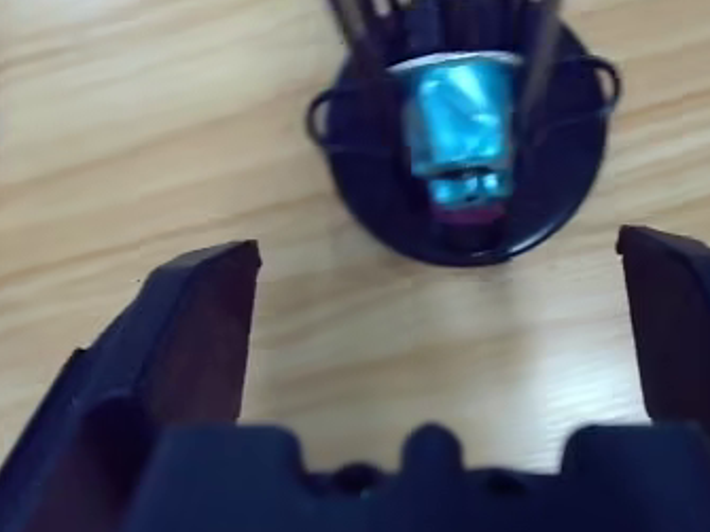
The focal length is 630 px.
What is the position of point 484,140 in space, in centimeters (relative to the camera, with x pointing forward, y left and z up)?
(15.0, -3.1, 3.0)

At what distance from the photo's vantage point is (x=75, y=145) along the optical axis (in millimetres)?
283

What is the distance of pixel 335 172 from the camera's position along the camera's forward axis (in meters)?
0.25

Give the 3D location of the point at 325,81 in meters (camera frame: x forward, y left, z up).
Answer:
(0.266, 0.012, 0.077)

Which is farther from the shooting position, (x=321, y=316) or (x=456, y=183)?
(x=321, y=316)

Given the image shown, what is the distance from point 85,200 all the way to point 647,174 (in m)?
0.23

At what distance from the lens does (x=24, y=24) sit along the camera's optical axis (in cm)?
29.5

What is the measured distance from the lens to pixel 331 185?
259 millimetres

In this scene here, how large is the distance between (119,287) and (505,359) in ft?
0.52

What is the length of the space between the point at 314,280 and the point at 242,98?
0.274 ft

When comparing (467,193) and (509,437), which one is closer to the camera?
(467,193)

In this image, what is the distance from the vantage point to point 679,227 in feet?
0.76

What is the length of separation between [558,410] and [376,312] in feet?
0.26

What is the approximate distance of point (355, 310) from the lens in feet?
0.82

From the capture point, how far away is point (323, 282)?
0.834 feet

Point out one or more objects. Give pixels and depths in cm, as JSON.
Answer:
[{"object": "black capsule stand", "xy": [371, 176], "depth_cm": 25.0}]

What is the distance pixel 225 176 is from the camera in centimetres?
26.8
